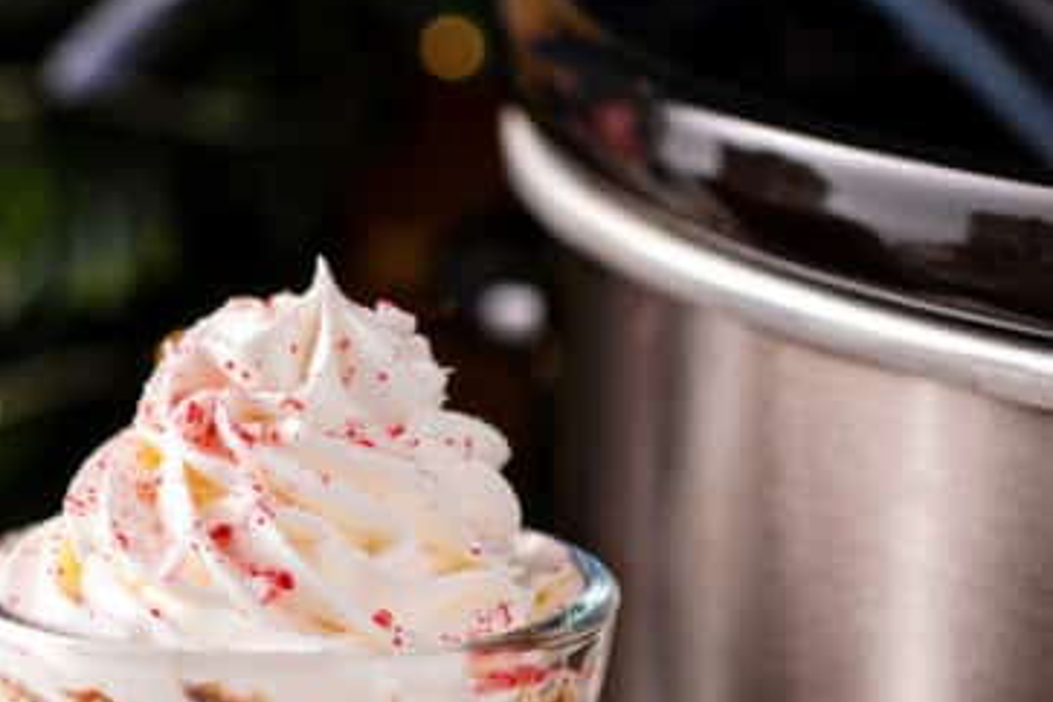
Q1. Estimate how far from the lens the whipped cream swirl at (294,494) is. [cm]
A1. 78.3 cm.

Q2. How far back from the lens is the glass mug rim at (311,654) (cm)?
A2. 77.3 cm.

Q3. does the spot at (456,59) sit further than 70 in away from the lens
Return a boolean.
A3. False

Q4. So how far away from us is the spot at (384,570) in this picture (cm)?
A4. 78.1 cm.

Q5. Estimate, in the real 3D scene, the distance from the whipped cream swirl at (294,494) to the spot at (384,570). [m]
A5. 0.013 m.

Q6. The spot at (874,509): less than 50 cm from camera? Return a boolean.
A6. False

